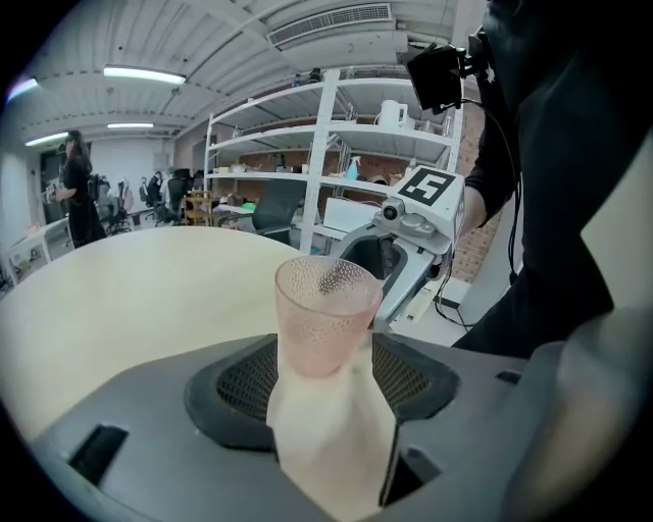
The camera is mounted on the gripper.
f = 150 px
For point <228, 194> versus point <394, 251>, closer to the camera is point <394, 251>.
Measured from the camera, point <382, 151> is 138 cm away.
The camera's distance to point <347, 393> comes out to 12 cm.
Seen from the camera, point <446, 144> lies at a depth of 73 cm.
The picture puts point <286, 193> at a depth of 118 cm.
The camera sees point <259, 214> at a depth of 128 cm.
The distance from point <228, 194> to point <382, 151> is 284 cm.
